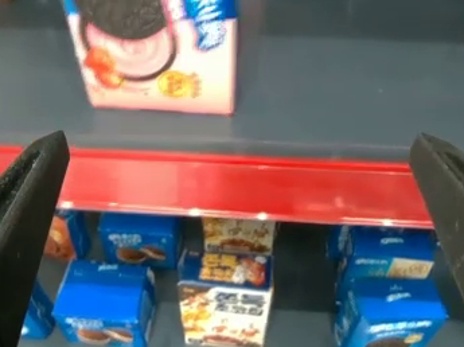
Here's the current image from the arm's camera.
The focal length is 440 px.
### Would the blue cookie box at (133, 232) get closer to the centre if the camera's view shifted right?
No.

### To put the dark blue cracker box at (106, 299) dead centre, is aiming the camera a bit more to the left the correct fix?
Yes.

